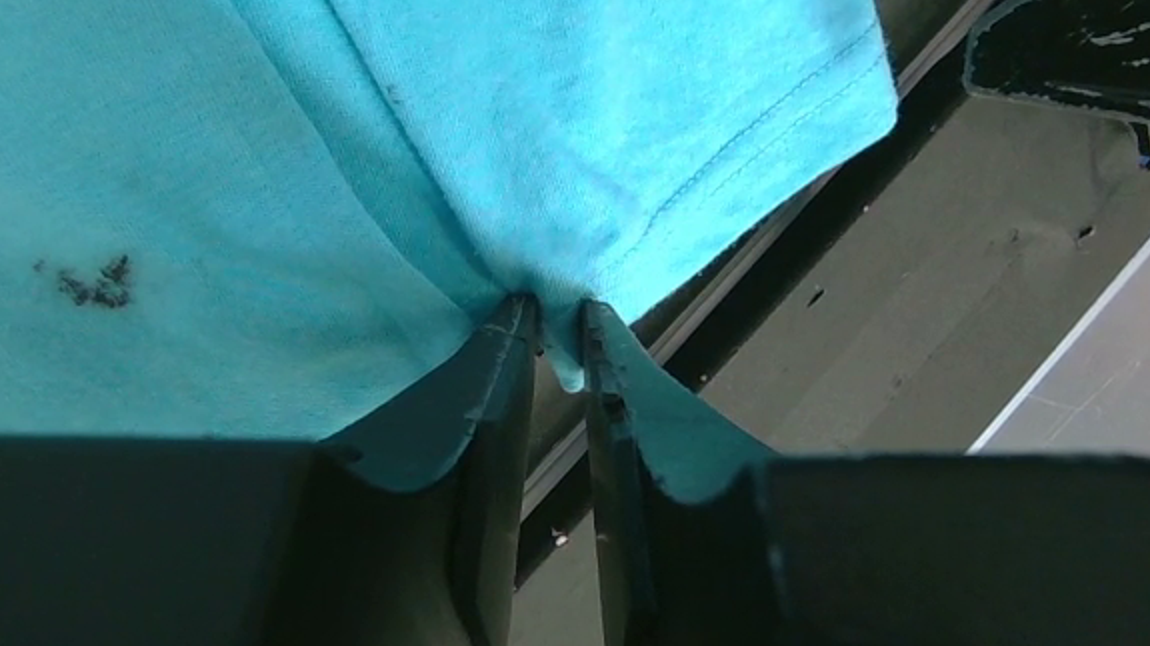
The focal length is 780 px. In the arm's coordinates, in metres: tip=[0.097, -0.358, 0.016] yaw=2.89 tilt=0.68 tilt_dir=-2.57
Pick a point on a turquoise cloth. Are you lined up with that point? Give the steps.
Turquoise cloth: at (335, 41)
Where the gripper would land if it went straight down: (553, 324)
Gap right in the image ≈ -0.035 m
Gap up in the image ≈ 0.055 m
Image right, in the arm's axes = (cos(yaw), sin(yaw)) = (cos(2.89), sin(2.89)) = (-0.969, 0.249)
Image up, in the arm's axes = (-sin(yaw), cos(yaw)) = (-0.249, -0.969)
Move = gap right × image right + gap up × image up = -0.035 × (-0.969, 0.249) + 0.055 × (-0.249, -0.969) = (0.020, -0.062) m
Goal = tip + move = (0.097, -0.358) + (0.020, -0.062) = (0.117, -0.420) m
Length of the move = √(0.020² + (-0.062)²) = 0.065 m
Lined up (within 0.02 m)? 0.065 ≥ 0.02, so no
